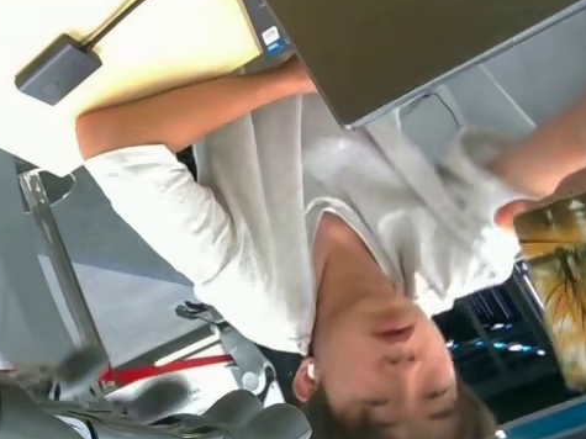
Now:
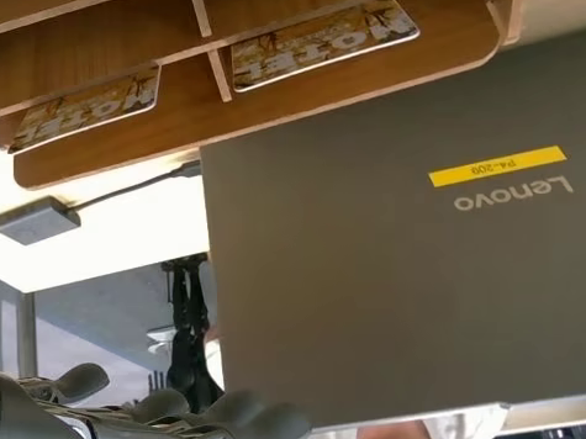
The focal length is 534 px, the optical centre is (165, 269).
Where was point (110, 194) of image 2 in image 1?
[123, 13]
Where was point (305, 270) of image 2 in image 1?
out of view
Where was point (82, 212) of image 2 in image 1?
[100, 46]
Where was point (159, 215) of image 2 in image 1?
[177, 28]
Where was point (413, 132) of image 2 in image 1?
out of view
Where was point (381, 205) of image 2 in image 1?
out of view
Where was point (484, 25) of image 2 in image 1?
out of view
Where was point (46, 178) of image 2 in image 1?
out of view
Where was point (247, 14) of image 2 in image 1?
out of view
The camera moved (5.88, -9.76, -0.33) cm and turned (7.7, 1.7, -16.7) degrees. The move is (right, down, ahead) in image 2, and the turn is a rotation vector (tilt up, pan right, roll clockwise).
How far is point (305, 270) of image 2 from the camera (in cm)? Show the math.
In image 1: out of view, so can't triangulate
Estimated depth ~ 31.8 cm
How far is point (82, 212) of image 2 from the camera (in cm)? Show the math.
In image 1: (100, 46)
Lens distortion: small
Without the rotation = (100, 46) rotated by (-7.7, -1.7, 16.7) degrees = (141, 114)
Parallax in y = 114 - 212 = -98 px
Pixels from centre = 114 - 269 = -155 px
Depth = (focal length * move down - pixels from centre * move ahead) / parallax = (534 * (-9.76) - (-155) * (-0.33)) / (-98) = (-5211.84 - 51.15) / (-98) = -5262.99 / (-98) = 53.7 cm
